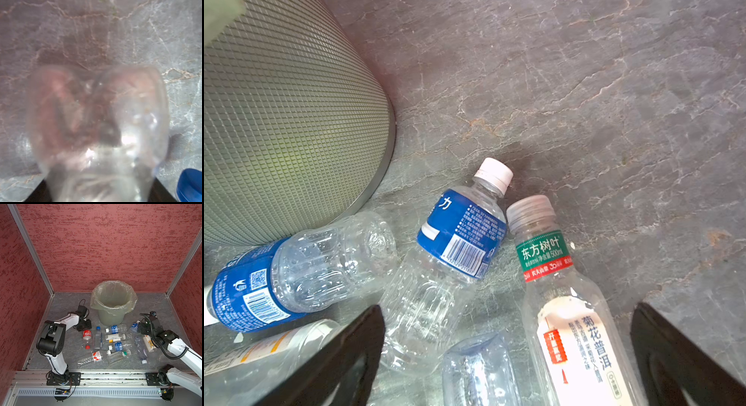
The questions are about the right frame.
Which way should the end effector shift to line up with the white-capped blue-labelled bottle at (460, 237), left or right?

Left

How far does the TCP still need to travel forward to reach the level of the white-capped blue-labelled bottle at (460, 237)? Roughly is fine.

Approximately 4 in

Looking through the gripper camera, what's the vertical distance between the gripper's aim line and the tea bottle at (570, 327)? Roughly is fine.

3 in down

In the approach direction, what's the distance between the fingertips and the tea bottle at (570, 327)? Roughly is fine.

Approximately 2 in

